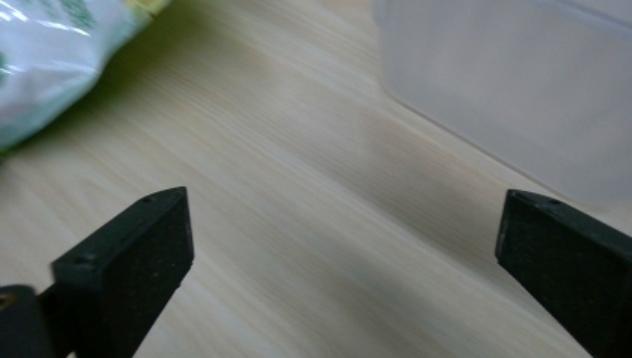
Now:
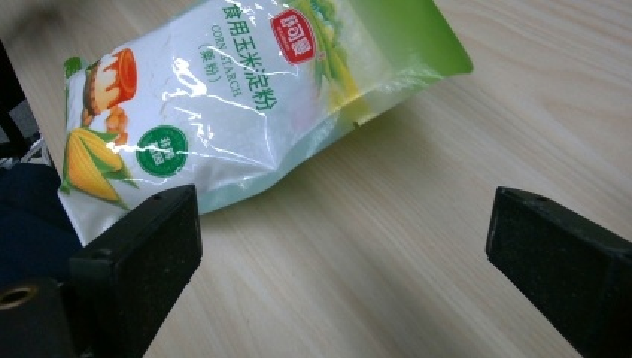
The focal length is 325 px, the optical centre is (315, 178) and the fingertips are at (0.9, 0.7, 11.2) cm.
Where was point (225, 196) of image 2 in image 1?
[53, 105]
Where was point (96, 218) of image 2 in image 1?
out of view
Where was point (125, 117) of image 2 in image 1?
out of view
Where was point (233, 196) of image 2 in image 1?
[60, 104]
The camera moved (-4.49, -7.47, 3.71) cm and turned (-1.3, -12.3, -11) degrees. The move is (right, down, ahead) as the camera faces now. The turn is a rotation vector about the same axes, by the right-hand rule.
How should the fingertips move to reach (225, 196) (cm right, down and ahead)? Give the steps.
In image 1: (53, 105)
Lens distortion: small
With the camera's turn undone = (53, 105) rotated by (1.3, 12.3, 11) degrees = (167, 70)
Shift in y = 70 - 196 = -126 px
Pixels from centre = 70 - 178 = -108 px
Depth = (focal length × move down - pixels from centre × move ahead) / shift = (325 × (-7.47) - (-108) × 3.71) / (-126) = (-2427.75 - (-400.68)) / (-126) = -2027.07 / (-126) = 16.1 cm
Right of the camera = (x - centre x) × depth / focal length = (225 - 315) × 16.1 / 325 = -4.5 cm
Down from the camera = (y - centre y) × depth / focal length = (196 - 178) × 16.1 / 325 = 0.9 cm
From the fingertips = (right, down, depth) - fingertips = (-4.5, 0.9, 16.1) - (0.9, 0.7, 11.2) = (-5.4, 0.2, 4.9) cm
If I closed now, would that point be between the fingertips? no
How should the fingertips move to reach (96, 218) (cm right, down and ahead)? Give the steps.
In image 1: out of view, so can't triangulate
Estimated depth ≈ 15.8 cm
Right of the camera ≈ -10.8 cm
Down from the camera ≈ 2.0 cm
From the fingertips = (right, down, depth) - fingertips = (-10.8, 2.0, 15.8) - (0.9, 0.7, 11.2) = (-11.7, 1.3, 4.6) cm
If I closed now, would that point be between the fingertips? no
